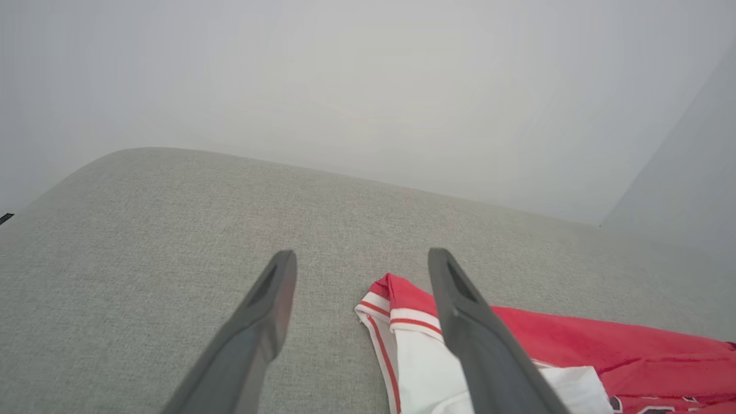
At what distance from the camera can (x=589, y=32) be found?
55.7 centimetres

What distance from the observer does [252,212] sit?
330mm

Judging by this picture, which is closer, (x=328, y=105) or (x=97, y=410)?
(x=97, y=410)

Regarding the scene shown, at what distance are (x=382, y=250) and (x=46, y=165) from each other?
768mm

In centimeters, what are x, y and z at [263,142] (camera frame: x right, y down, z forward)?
(-20.6, -12.7, 65.0)

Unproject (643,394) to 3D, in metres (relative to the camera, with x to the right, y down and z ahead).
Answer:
(0.213, 0.145, 0.247)

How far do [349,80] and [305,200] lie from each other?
324mm

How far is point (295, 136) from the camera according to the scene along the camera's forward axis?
0.65m

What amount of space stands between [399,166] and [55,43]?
2.112 feet

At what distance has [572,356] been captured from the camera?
0.855 ft

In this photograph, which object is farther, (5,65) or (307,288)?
(5,65)

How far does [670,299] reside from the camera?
332 millimetres

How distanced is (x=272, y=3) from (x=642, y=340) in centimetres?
63.4

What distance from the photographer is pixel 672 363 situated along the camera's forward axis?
0.853 ft

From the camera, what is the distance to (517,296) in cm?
29.6

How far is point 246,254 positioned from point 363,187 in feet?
0.54

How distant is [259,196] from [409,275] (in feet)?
0.59

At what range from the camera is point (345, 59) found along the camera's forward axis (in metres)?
0.57

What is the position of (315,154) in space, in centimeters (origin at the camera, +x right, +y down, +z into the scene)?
(-10.7, -10.7, 67.0)

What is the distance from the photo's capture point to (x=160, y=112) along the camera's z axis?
0.61m

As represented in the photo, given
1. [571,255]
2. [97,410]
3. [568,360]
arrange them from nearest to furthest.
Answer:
1. [97,410]
2. [568,360]
3. [571,255]

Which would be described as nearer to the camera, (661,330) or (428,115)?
(661,330)

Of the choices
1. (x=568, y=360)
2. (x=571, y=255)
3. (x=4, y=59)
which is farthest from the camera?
(x=4, y=59)
